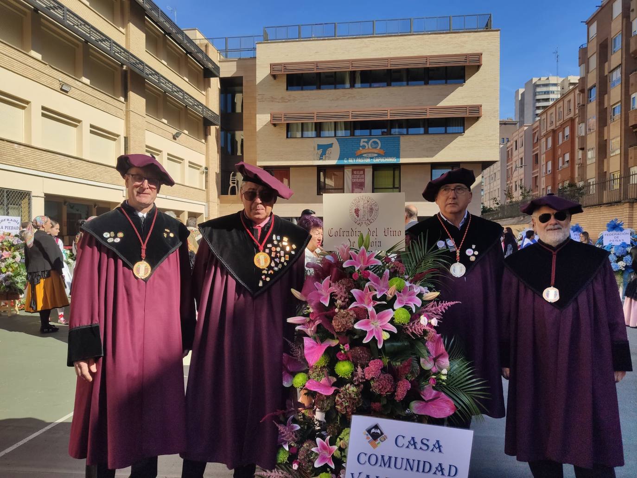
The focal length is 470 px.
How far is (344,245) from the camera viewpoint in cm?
240

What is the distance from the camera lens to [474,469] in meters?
3.59

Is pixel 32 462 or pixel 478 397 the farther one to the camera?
pixel 32 462

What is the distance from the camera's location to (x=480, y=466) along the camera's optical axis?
3635mm

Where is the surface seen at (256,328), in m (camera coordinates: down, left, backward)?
(0.54, 0.38, -2.86)

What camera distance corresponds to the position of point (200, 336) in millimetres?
2900

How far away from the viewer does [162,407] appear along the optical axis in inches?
111

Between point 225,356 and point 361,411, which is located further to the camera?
point 225,356

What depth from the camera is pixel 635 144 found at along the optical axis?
3250 cm

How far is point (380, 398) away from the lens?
87.8 inches

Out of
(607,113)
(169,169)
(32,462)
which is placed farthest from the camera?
(607,113)

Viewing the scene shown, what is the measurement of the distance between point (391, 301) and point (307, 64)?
94.2ft

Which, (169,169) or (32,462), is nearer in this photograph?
(32,462)

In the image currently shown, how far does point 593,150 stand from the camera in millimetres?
39062

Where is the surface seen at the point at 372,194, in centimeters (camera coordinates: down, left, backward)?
(-23, -28, -246)

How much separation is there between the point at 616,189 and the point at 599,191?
1.36 metres

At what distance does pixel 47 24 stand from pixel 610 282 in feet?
65.2

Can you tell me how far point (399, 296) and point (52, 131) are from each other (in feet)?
62.6

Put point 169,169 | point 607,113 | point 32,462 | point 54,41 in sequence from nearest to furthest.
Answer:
point 32,462 < point 54,41 < point 169,169 < point 607,113

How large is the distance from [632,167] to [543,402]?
117ft

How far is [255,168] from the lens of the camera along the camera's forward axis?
2777 millimetres

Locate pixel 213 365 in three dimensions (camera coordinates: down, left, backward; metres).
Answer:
(0.77, 0.64, -2.86)

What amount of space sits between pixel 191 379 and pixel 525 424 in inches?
84.1
